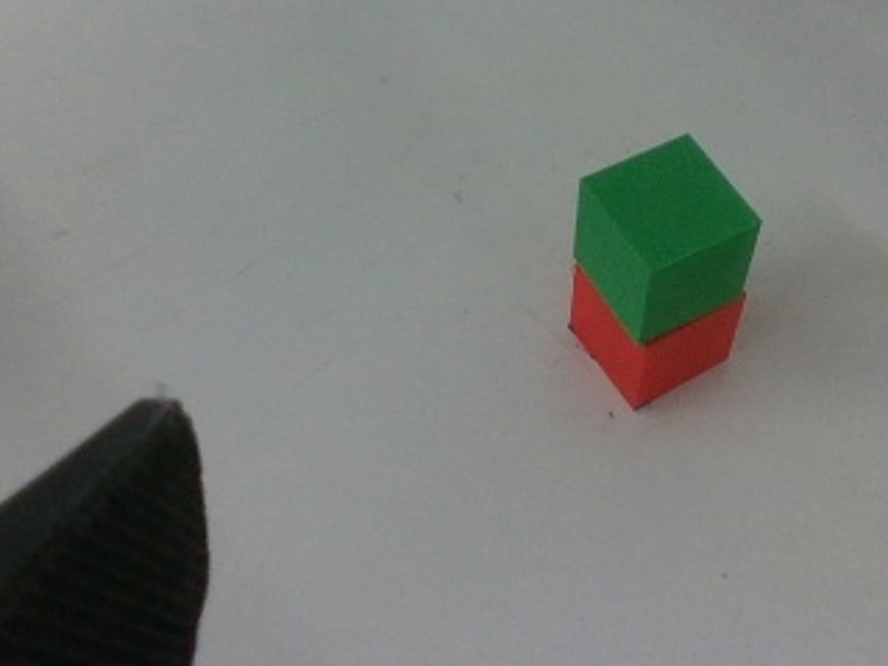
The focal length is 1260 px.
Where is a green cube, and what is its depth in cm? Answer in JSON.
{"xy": [669, 224], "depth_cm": 46.9}
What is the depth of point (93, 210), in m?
0.58
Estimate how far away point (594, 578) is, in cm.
48.5
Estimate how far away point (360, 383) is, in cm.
53.3
